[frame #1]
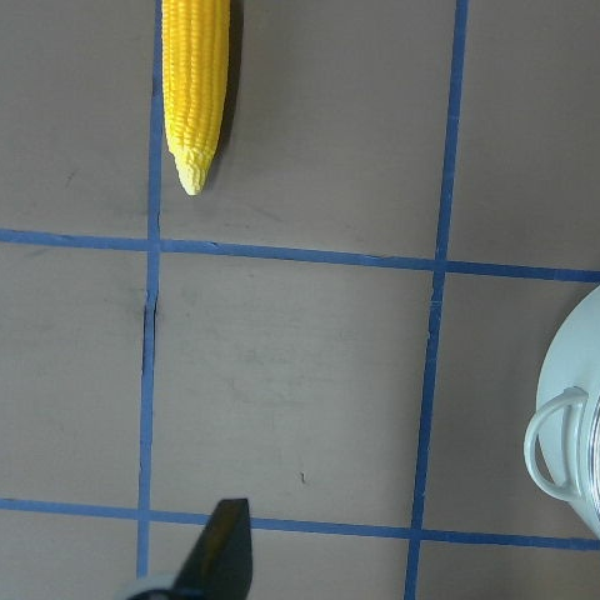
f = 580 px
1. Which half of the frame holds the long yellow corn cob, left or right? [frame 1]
left
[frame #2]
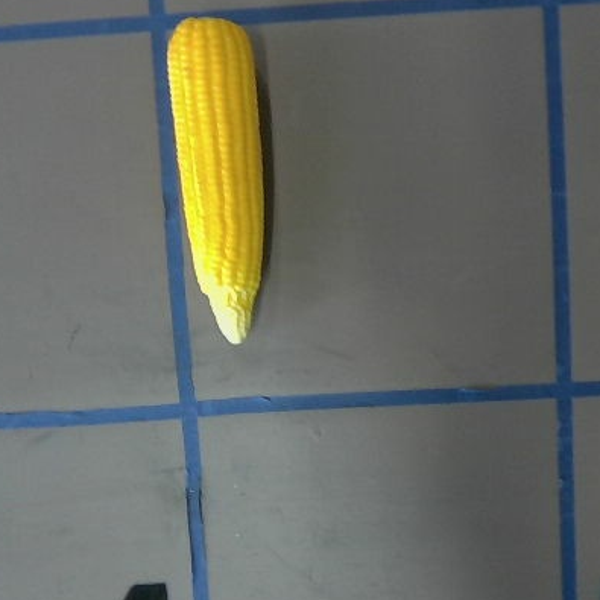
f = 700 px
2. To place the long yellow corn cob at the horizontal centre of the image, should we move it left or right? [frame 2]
right
